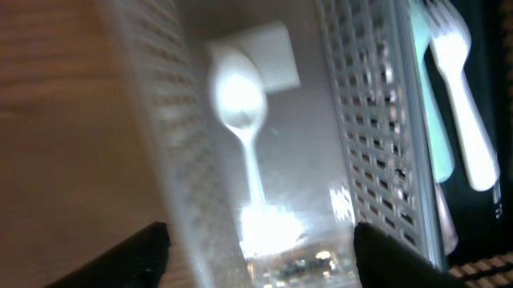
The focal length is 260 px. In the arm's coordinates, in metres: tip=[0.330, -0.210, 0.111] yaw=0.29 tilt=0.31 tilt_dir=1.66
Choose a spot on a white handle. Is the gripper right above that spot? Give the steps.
White handle: pixel (482, 167)
Going straight down, the gripper lands at: (247, 162)
Error right in the image ~ 0.198 m
Error up in the image ~ -0.003 m
Image right, in the arm's axes = (cos(yaw), sin(yaw)) = (cos(0.29), sin(0.29)) = (0.958, 0.286)
Image up, in the arm's axes = (-sin(yaw), cos(yaw)) = (-0.286, 0.958)
Move = error right * image right + error up * image up = 0.198 * (0.958, 0.286) + (-0.003) * (-0.286, 0.958) = (0.191, 0.054) m
Target = tip + move = (0.330, -0.210) + (0.191, 0.054) = (0.521, -0.156) m
Distance to move = sqrt(0.191**2 + 0.054**2) = 0.198 m
Lined up (within 0.02 m)? 0.198 >= 0.02, so no
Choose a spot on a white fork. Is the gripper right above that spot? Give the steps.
White fork: pixel (451, 34)
Going straight down, the gripper lands at: (247, 162)
Error right in the image ~ 0.151 m
Error up in the image ~ 0.101 m
Image right, in the arm's axes = (cos(yaw), sin(yaw)) = (cos(0.29), sin(0.29)) = (0.958, 0.286)
Image up, in the arm's axes = (-sin(yaw), cos(yaw)) = (-0.286, 0.958)
Move = error right * image right + error up * image up = 0.151 * (0.958, 0.286) + 0.101 * (-0.286, 0.958) = (0.116, 0.140) m
Target = tip + move = (0.330, -0.210) + (0.116, 0.140) = (0.446, -0.070) m
Distance to move = sqrt(0.116**2 + 0.140**2) = 0.182 m
Lined up (within 0.02 m)? 0.182 >= 0.02, so no
